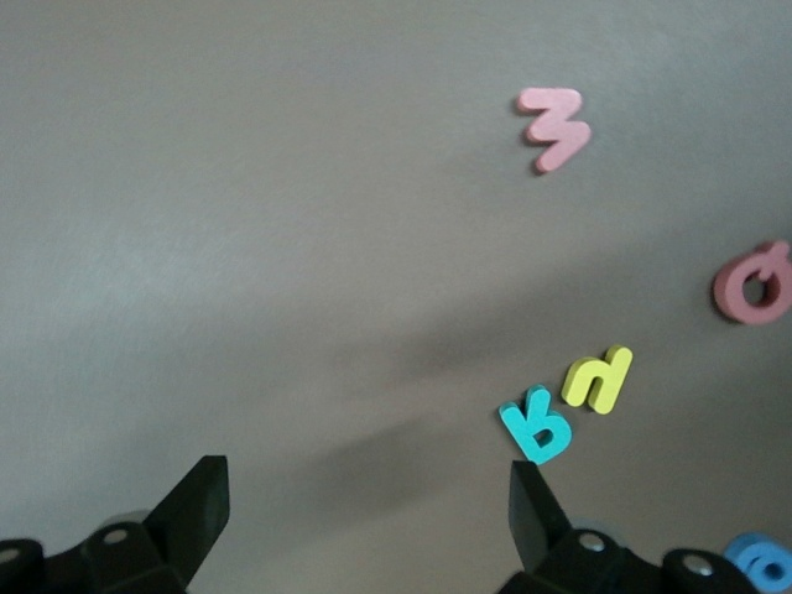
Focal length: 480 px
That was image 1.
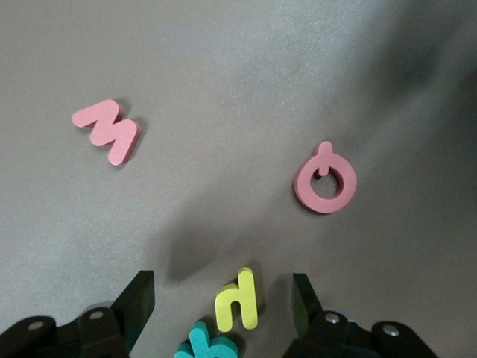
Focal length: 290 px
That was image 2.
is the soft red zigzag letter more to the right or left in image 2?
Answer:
left
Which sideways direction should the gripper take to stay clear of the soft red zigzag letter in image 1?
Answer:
left
